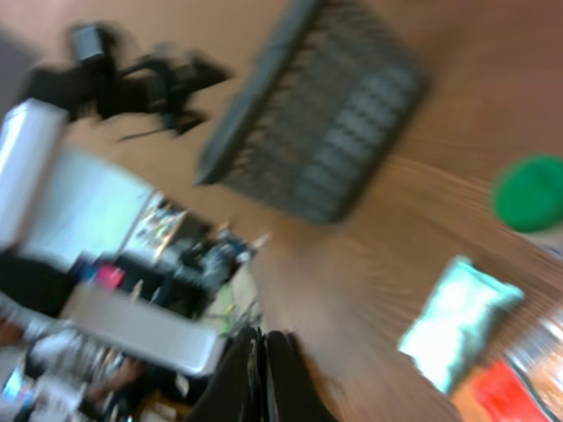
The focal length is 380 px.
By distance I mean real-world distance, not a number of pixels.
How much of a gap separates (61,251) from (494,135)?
3371 millimetres

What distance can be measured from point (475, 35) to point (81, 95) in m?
0.63

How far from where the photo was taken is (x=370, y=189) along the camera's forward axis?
0.69m

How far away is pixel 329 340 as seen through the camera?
571mm

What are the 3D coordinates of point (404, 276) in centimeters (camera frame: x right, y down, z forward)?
(16.1, 8.6, 50.9)

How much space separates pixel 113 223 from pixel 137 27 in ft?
8.49

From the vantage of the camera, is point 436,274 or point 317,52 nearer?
point 436,274

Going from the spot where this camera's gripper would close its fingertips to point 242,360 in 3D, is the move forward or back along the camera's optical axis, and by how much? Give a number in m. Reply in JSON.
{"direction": "back", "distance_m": 0.019}

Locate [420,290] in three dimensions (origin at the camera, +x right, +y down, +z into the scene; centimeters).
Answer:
(17.0, 9.7, 47.4)

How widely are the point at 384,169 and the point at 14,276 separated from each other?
570mm

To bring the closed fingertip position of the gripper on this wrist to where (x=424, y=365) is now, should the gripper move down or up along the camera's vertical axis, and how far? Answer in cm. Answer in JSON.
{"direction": "down", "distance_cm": 12.4}

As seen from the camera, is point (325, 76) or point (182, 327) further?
point (325, 76)

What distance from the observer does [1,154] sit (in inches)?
16.76

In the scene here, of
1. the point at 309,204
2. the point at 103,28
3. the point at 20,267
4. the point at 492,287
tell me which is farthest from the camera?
the point at 309,204

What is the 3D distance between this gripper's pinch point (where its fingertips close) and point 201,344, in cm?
43.5

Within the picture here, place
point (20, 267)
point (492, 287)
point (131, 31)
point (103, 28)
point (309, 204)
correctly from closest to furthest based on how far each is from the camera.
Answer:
point (492, 287) < point (20, 267) < point (103, 28) < point (309, 204) < point (131, 31)

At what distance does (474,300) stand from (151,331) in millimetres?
367

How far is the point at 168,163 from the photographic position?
92.6cm

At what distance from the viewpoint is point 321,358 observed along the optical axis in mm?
564

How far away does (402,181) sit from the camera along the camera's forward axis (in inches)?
24.33

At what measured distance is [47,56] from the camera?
32.12 inches

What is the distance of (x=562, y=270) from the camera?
34.8cm

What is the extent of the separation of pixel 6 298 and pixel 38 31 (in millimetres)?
689

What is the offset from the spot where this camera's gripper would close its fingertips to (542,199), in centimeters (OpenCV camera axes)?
(20.8, -4.3, 20.9)

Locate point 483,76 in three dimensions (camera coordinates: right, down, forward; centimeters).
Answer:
(30.4, -20.2, 58.3)

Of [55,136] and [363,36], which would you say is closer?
[55,136]

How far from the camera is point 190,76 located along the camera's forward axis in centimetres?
54.4
